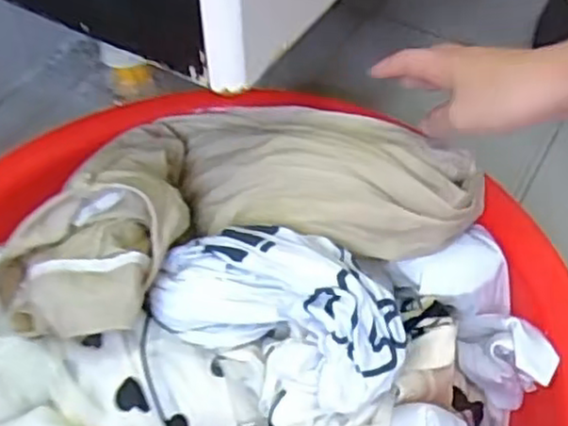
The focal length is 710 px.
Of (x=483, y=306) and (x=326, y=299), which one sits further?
(x=483, y=306)

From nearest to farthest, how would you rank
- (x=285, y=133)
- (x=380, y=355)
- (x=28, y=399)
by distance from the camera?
(x=380, y=355) < (x=28, y=399) < (x=285, y=133)

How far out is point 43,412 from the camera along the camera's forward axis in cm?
45.5

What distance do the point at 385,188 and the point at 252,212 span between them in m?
0.10

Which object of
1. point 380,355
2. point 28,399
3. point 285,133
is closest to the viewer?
point 380,355

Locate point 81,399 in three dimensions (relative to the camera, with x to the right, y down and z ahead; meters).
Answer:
(-0.131, 0.120, 0.461)

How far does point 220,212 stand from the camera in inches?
20.70

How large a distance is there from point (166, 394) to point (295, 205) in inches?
5.99

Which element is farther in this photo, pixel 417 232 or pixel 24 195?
pixel 24 195

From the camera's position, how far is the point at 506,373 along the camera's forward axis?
0.48 m

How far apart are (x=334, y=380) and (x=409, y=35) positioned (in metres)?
0.61

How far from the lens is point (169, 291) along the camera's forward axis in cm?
46.8

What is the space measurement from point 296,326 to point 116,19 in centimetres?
22.7

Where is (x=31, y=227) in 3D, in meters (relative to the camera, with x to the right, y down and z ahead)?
(-0.164, 0.010, 0.466)

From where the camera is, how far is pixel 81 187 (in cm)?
46.2

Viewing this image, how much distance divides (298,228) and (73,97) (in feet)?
1.69

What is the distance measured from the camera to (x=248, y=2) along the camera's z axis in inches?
49.65

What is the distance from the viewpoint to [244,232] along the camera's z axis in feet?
1.56

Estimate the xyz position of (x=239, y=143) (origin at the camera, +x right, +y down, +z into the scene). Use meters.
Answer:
(-0.034, -0.054, 0.549)

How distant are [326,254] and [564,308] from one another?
0.18 metres

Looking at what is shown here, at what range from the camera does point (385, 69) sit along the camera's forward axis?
501mm

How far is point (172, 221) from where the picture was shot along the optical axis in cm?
48.2

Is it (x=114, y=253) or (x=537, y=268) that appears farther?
(x=537, y=268)
